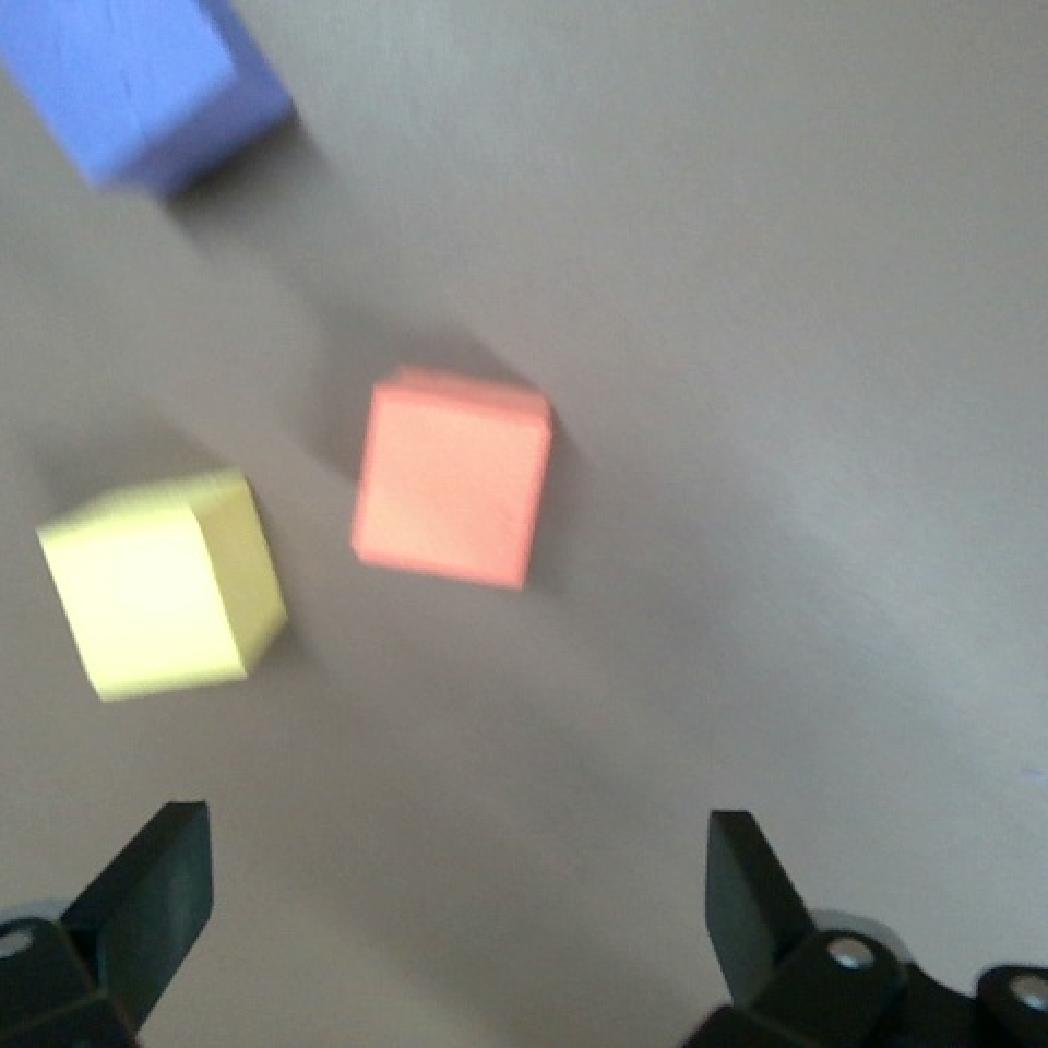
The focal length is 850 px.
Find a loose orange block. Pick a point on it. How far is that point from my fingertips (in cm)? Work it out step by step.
Where the fingertips would meet: at (460, 853), depth ≈ 16.4 cm
Loose orange block: at (453, 479), depth ≈ 29.3 cm
Forward = object depth − fingertip depth = 29.3 − 16.4 = 12.9 cm
Right of the fingertips ≈ -1.0 cm
Down from the fingertips ≈ -8.1 cm
Total distance = √(forward² + right² + down²) = √(12.9² + (-1.0)² + (-8.1)²) = 15.3 cm
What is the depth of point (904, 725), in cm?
39.0
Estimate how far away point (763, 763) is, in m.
0.397
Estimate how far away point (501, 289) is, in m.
0.332
